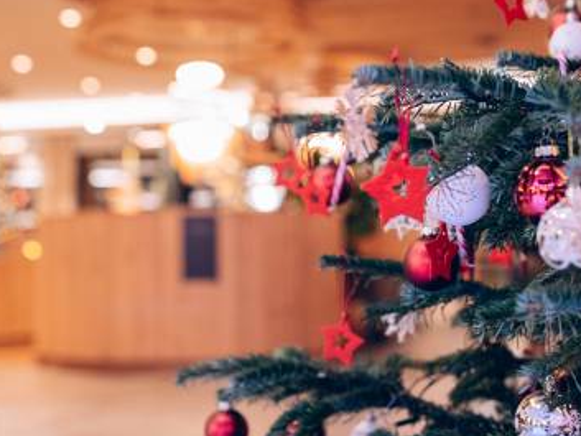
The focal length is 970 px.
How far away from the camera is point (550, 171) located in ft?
3.85

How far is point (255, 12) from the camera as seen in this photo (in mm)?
6856

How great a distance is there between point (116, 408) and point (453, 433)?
13.9ft

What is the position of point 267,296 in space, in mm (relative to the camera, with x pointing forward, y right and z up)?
(7402, -176, -605)

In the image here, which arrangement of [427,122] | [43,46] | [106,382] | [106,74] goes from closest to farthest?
[427,122] → [106,382] → [43,46] → [106,74]

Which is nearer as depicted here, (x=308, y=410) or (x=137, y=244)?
(x=308, y=410)

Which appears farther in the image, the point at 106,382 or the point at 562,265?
the point at 106,382

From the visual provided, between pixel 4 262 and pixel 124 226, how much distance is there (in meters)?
2.50

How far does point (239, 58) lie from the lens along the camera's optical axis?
820 cm

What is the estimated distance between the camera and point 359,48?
9490 millimetres

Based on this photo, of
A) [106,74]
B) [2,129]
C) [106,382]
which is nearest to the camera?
[106,382]

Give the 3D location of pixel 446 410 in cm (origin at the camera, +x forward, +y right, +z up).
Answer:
(167, 27, -33)

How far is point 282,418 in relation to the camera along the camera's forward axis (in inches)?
61.8

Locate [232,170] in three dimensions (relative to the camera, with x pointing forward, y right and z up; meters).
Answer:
(11.28, -0.67, 0.56)

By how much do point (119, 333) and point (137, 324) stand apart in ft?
0.55

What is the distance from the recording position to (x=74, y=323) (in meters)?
7.64

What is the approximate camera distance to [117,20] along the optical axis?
6772 millimetres

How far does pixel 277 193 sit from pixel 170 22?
6.10m

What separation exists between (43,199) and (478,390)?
14646 millimetres

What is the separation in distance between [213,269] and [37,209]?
30.0 feet

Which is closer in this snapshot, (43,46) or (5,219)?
(43,46)

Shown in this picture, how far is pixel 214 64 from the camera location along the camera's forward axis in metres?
7.51

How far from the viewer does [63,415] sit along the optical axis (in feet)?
17.3
